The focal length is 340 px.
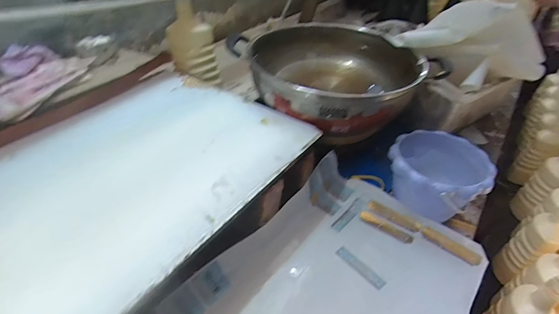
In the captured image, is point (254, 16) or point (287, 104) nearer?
point (287, 104)

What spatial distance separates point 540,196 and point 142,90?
0.977 m

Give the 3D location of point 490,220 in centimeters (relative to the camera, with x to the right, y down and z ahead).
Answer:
(63.3, 19.3, 102.1)

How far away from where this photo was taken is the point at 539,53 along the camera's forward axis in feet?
2.304

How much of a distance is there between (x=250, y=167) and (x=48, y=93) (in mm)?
401

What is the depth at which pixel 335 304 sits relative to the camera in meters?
0.468

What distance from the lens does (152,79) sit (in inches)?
27.28

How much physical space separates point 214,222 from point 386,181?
350 mm

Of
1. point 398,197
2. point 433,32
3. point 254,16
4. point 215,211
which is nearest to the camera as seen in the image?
point 215,211

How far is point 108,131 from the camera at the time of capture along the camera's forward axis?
54.5 centimetres

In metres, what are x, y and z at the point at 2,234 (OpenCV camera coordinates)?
(-0.320, 0.090, 0.393)

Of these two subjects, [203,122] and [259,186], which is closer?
[259,186]

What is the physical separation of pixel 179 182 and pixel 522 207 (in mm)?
924

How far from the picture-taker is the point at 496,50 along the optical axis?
723 millimetres

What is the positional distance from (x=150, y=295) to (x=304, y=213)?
28.9 centimetres

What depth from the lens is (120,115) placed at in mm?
583

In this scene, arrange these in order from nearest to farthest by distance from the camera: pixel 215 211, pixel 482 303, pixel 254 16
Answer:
1. pixel 215 211
2. pixel 482 303
3. pixel 254 16

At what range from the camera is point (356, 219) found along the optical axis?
0.583 meters

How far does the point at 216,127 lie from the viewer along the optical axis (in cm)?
55.3

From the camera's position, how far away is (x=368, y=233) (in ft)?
1.849

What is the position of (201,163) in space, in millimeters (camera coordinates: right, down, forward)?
(-113, 10, 492)

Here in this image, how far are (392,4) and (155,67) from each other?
2.682 feet
